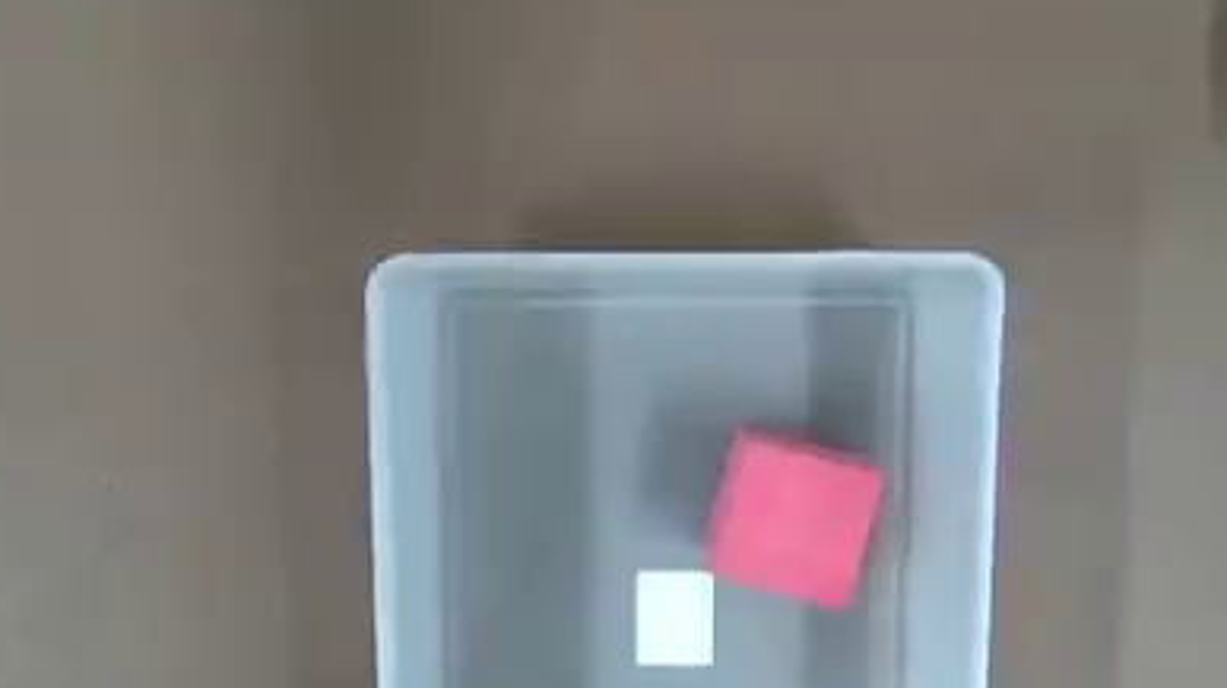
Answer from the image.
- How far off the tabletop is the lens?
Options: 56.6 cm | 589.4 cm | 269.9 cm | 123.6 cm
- 56.6 cm
